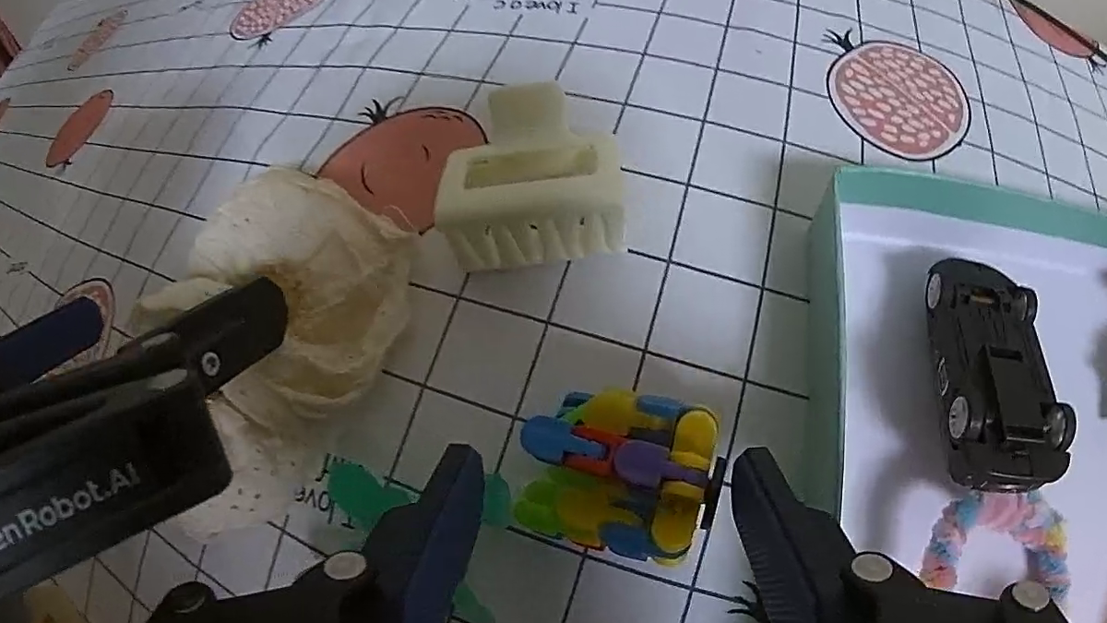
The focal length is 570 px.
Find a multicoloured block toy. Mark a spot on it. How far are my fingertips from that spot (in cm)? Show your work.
Where the fingertips would meet: pixel (607, 464), depth ~ 12.9 cm
Multicoloured block toy: pixel (630, 484), depth ~ 11.0 cm
Forward = object depth - fingertip depth = 11.0 - 12.9 = -1.9 cm
Right of the fingertips ~ 0.5 cm
Down from the fingertips ~ -0.1 cm
Total distance = sqrt(forward**2 + right**2 + down**2) = sqrt((-1.9)**2 + 0.5**2 + (-0.1)**2) = 2.0 cm
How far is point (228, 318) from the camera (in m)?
0.114
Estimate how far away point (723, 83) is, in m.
0.198
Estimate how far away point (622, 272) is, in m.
0.169
